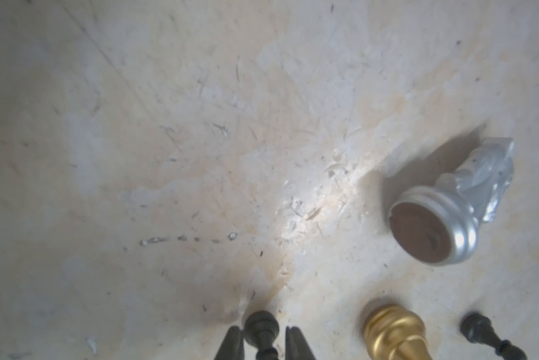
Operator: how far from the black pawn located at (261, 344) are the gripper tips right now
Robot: 5 millimetres
